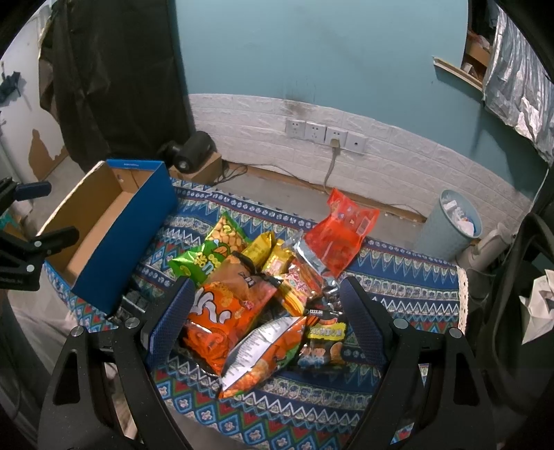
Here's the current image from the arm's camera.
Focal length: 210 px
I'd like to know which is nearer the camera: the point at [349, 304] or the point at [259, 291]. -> point at [349, 304]
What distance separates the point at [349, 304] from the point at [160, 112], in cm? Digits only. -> 96.6
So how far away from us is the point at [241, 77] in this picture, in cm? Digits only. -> 69.9
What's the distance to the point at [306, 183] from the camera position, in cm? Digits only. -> 98.9
